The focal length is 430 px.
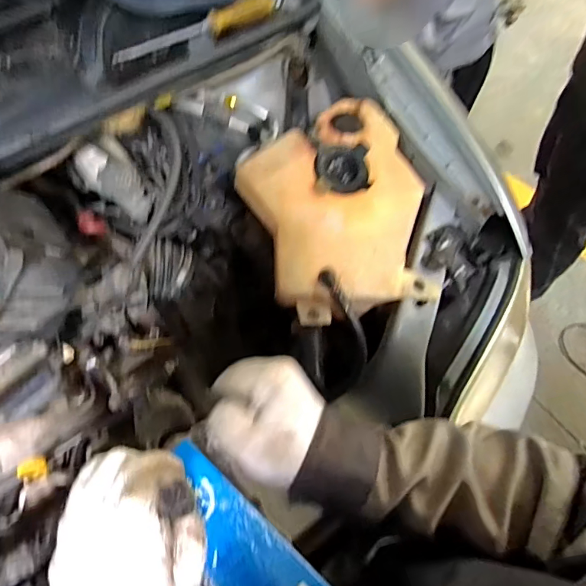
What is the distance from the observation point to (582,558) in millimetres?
272

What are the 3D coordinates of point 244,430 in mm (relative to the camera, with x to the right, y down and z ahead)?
(-34, 98, 308)

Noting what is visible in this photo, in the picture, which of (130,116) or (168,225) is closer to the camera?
(130,116)

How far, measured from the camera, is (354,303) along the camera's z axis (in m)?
0.580

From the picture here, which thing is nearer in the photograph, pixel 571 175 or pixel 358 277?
pixel 358 277

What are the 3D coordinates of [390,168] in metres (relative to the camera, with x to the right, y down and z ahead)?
(0.140, -0.179, 0.604)

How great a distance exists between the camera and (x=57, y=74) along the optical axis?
577mm

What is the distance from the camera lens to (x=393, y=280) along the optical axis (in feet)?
1.899

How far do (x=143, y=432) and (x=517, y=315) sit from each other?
580 millimetres

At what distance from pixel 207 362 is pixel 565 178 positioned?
1009 mm

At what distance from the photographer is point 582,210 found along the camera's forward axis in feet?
3.644

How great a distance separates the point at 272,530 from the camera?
0.307 metres

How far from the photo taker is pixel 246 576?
11.49 inches

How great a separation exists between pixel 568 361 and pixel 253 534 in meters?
1.720

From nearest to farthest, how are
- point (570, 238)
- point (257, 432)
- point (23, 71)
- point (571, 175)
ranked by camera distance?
point (257, 432), point (23, 71), point (571, 175), point (570, 238)

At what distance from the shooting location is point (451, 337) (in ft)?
2.000

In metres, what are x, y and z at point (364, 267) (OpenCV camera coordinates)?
(0.096, -0.035, 0.577)

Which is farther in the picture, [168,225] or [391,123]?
[168,225]

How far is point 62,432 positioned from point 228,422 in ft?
1.493

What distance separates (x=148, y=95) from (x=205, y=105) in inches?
5.44

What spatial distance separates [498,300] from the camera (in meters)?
0.630

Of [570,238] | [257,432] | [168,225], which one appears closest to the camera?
[257,432]

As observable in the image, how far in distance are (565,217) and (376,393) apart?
93.0 cm
